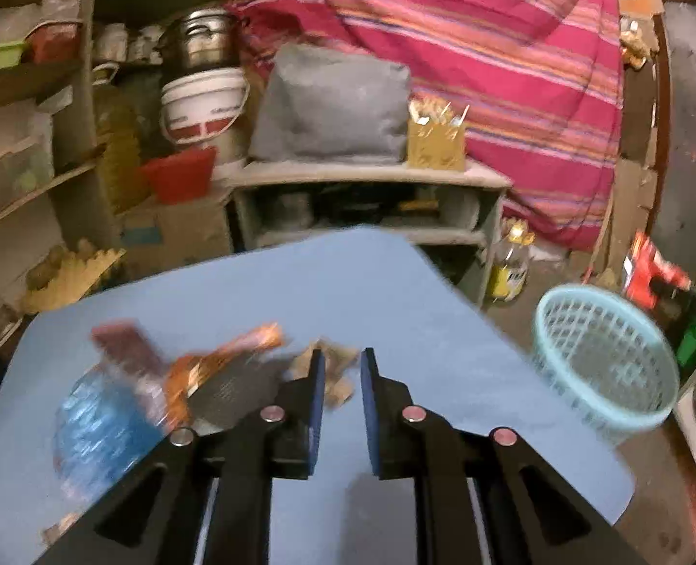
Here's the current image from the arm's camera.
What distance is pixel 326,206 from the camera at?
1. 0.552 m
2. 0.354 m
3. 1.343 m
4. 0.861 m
4.
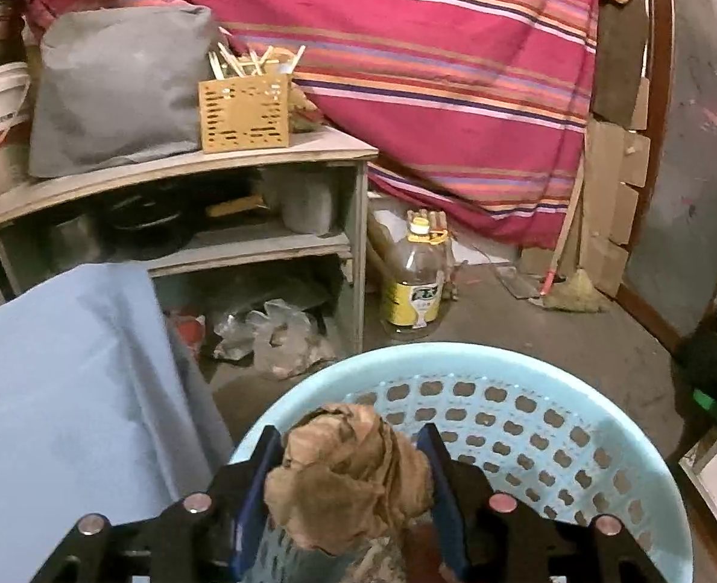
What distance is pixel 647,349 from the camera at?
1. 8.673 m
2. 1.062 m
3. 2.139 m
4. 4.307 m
2.
